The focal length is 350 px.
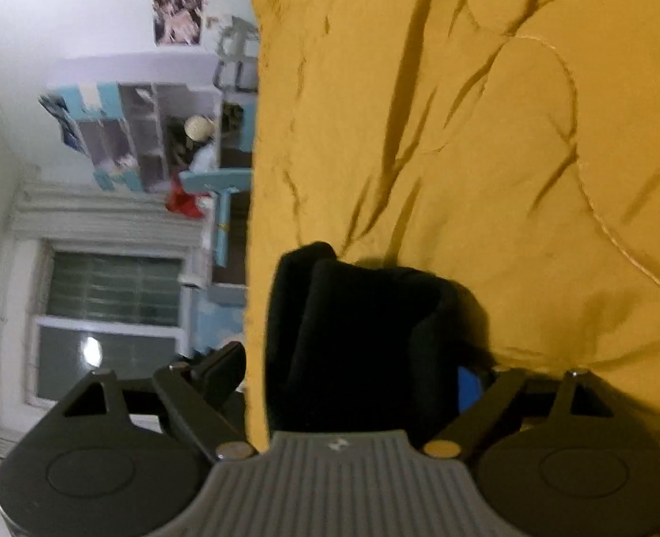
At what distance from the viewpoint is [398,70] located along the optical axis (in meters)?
0.182

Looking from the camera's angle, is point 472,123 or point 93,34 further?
point 93,34

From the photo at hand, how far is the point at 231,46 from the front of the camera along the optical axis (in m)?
1.527

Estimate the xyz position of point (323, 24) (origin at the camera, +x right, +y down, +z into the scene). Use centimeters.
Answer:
(-1.3, -36.6, 44.3)

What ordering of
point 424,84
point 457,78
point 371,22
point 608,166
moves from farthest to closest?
point 371,22, point 424,84, point 457,78, point 608,166

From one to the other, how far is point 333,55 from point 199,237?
2.843 meters

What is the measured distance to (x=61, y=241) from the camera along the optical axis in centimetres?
262.3

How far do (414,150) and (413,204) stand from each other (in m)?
0.032

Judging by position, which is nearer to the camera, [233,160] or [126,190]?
[233,160]

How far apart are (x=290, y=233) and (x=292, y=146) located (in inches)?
6.29

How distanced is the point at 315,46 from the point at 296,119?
128 mm

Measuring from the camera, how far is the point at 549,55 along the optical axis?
0.285 feet

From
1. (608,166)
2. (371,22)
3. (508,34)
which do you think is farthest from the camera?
(371,22)

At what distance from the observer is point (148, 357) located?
106.56 inches

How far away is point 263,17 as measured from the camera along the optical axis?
1.146 meters

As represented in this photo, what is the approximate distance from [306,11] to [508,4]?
0.753 metres

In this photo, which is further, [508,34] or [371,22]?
[371,22]

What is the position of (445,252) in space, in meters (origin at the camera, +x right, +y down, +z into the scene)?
(0.050, -0.007, 0.149)

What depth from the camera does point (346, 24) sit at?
30.7 centimetres

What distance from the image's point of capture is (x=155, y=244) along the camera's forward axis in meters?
2.810

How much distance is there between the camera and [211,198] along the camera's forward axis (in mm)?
2490

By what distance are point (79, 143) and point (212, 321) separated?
1872 millimetres

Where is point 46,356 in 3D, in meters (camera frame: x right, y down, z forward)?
(-2.616, 0.813, 2.403)
